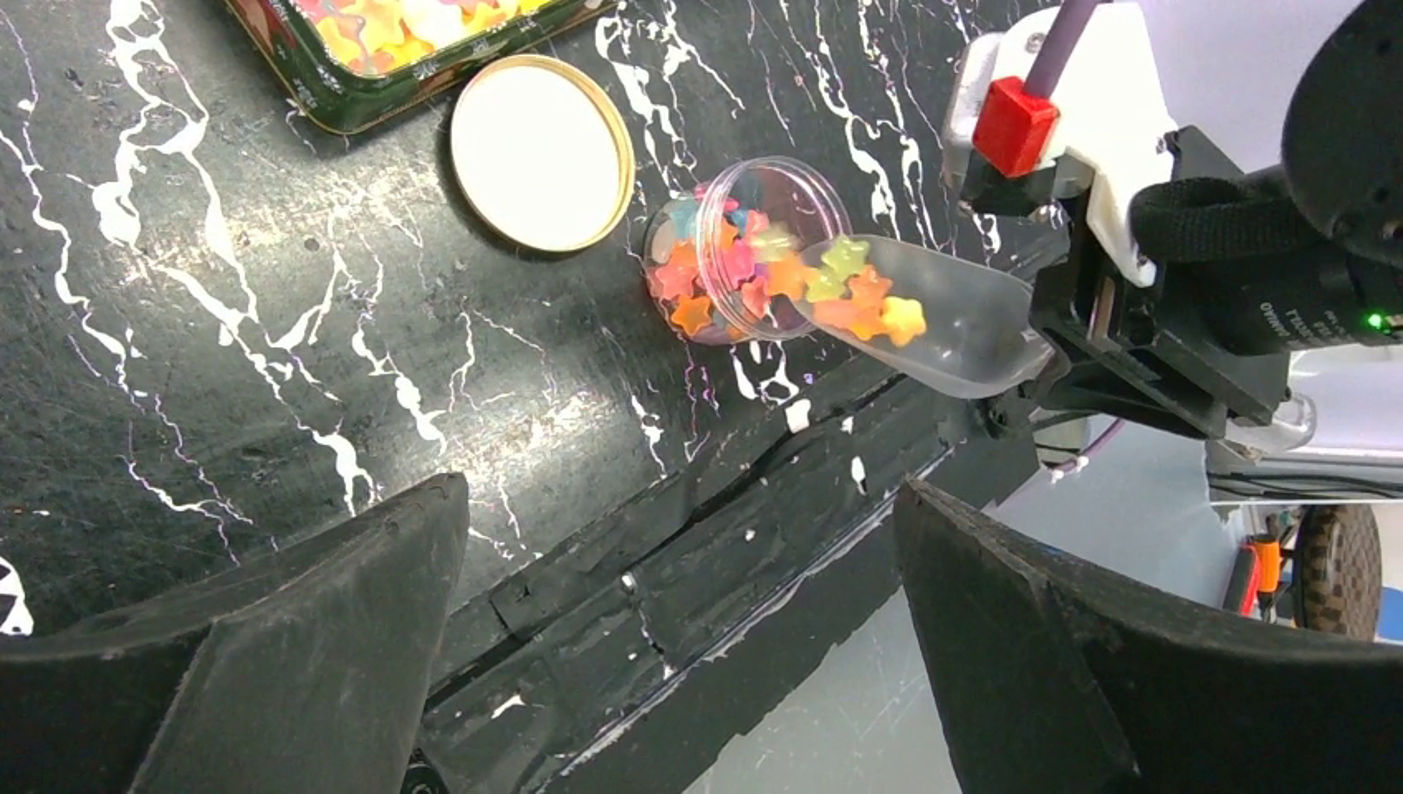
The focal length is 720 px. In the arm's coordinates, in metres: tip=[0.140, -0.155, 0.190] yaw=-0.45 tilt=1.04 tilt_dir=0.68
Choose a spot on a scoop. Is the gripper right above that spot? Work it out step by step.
Scoop: pixel (935, 315)
Going straight down, the gripper lands at: (430, 452)
Gap right in the image ≈ 0.190 m
Gap up in the image ≈ 0.061 m
Image right, in the arm's axes = (cos(yaw), sin(yaw)) = (cos(-0.45), sin(-0.45)) = (0.900, -0.435)
Image up, in the arm's axes = (-sin(yaw), cos(yaw)) = (0.435, 0.900)
Move = gap right * image right + gap up * image up = 0.190 * (0.900, -0.435) + 0.061 * (0.435, 0.900) = (0.198, -0.028) m
Goal = tip + move = (0.140, -0.155) + (0.198, -0.028) = (0.338, -0.183) m
Distance to move = sqrt(0.198^2 + (-0.028)^2) = 0.200 m
Lined up (within 0.02 m)? 0.200 >= 0.02, so no
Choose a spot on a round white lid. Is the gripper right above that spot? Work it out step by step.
Round white lid: pixel (541, 153)
Going straight down, the gripper lands at: (430, 452)
Gap right in the image ≈ 0.046 m
Gap up in the image ≈ 0.133 m
Image right, in the arm's axes = (cos(yaw), sin(yaw)) = (cos(-0.45), sin(-0.45)) = (0.900, -0.435)
Image up, in the arm's axes = (-sin(yaw), cos(yaw)) = (0.435, 0.900)
Move = gap right * image right + gap up * image up = 0.046 * (0.900, -0.435) + 0.133 * (0.435, 0.900) = (0.099, 0.100) m
Goal = tip + move = (0.140, -0.155) + (0.099, 0.100) = (0.239, -0.055) m
Distance to move = sqrt(0.099^2 + 0.100^2) = 0.141 m
Lined up (within 0.02 m)? 0.141 >= 0.02, so no
